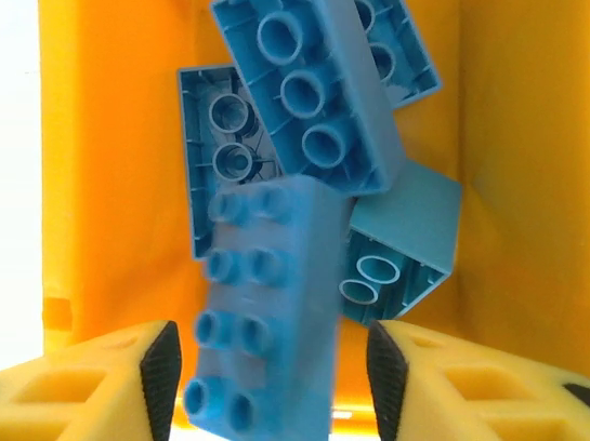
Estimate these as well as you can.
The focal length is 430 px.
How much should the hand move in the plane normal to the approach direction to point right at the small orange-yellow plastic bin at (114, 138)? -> left 1.5 inches, up 1.5 inches
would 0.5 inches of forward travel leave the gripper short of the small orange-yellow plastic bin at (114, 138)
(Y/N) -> Y
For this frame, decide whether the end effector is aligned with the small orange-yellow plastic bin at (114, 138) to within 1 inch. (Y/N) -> N
